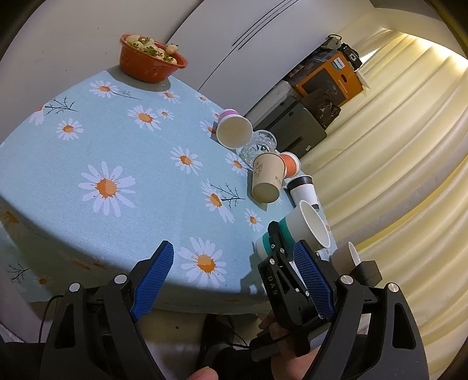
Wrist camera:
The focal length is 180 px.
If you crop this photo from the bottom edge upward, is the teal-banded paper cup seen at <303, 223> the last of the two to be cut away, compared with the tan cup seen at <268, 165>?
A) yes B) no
B
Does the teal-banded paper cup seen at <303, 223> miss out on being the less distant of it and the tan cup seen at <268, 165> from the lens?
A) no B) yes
A
